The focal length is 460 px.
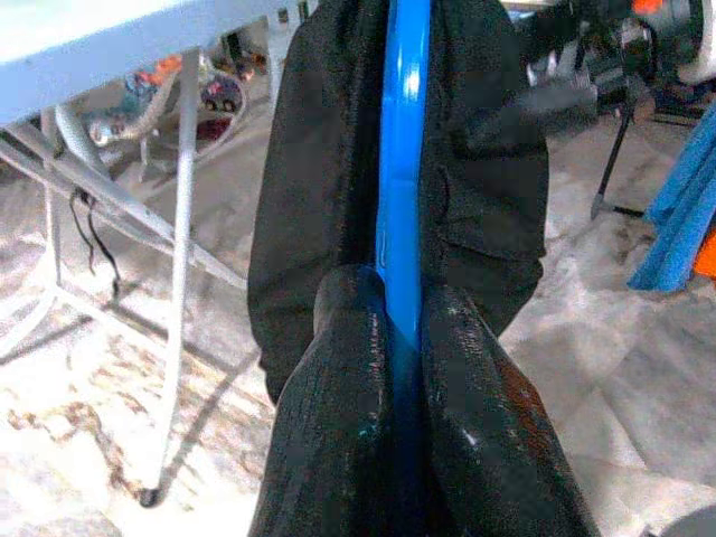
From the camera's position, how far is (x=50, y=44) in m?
0.33

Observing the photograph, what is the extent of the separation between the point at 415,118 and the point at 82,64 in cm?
37.9

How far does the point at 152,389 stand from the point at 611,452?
0.88m

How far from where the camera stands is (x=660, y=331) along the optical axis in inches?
39.59

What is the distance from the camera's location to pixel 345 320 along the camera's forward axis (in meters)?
0.07

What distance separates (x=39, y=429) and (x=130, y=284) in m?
0.38

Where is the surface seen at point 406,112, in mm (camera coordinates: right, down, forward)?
(8, -26, 78)

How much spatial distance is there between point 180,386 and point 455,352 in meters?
0.97

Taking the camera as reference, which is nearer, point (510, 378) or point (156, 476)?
point (510, 378)

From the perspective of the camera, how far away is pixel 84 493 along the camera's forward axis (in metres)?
0.79

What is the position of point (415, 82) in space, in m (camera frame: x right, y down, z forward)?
(0.009, -0.032, 0.079)

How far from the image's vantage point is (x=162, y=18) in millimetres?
396

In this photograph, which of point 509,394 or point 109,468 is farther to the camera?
point 109,468

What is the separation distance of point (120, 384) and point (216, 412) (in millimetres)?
227

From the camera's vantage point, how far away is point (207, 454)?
0.82m

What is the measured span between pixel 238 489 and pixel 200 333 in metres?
0.37

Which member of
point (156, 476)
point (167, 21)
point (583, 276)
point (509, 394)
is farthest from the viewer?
point (583, 276)

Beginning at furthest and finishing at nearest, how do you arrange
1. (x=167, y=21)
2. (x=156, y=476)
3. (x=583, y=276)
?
(x=583, y=276), (x=156, y=476), (x=167, y=21)

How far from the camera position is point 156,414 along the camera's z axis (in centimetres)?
88.3

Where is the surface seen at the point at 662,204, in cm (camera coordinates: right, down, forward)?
(58.2, -12.0, 88.2)

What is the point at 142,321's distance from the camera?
3.443 feet

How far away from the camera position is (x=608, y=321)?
102.9 centimetres
